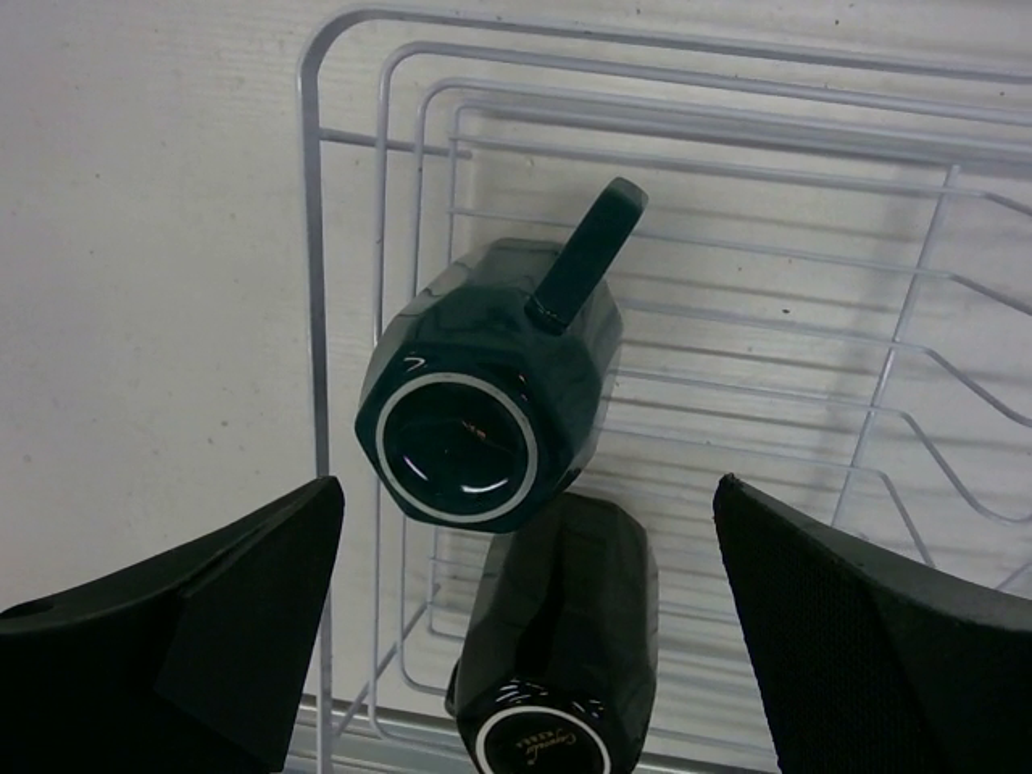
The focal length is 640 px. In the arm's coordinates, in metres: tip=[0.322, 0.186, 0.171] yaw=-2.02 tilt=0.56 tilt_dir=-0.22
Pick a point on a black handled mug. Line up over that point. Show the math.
Black handled mug: pixel (553, 678)
Where the gripper would land: (535, 437)
Offset right in the image ~ 0.004 m
Offset up in the image ~ -0.092 m
Image right, in the arm's axes = (cos(yaw), sin(yaw)) = (cos(-2.02), sin(-2.02)) = (-0.434, -0.901)
Image up, in the arm's axes = (-sin(yaw), cos(yaw)) = (0.901, -0.434)
Move = offset right * image right + offset up * image up = 0.004 * (-0.434, -0.901) + (-0.092) * (0.901, -0.434) = (-0.085, 0.036) m
New position = tip + move = (0.322, 0.186) + (-0.085, 0.036) = (0.237, 0.222) m
Distance to move = sqrt((-0.085)**2 + 0.036**2) = 0.092 m
Lined up before the move (within 0.02 m)? 0.092 >= 0.02, so no
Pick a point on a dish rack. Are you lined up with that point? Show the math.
Dish rack: pixel (823, 274)
Where the gripper would land: (535, 437)
Offset right in the image ~ 0.108 m
Offset up in the image ~ 0.025 m
Image right, in the arm's axes = (cos(yaw), sin(yaw)) = (cos(-2.02), sin(-2.02)) = (-0.434, -0.901)
Image up, in the arm's axes = (-sin(yaw), cos(yaw)) = (0.901, -0.434)
Move = offset right * image right + offset up * image up = 0.108 * (-0.434, -0.901) + 0.025 * (0.901, -0.434) = (-0.024, -0.108) m
New position = tip + move = (0.322, 0.186) + (-0.024, -0.108) = (0.298, 0.078) m
Distance to move = sqrt((-0.024)**2 + (-0.108)**2) = 0.111 m
Lined up (within 0.02 m)? 0.111 >= 0.02, so no
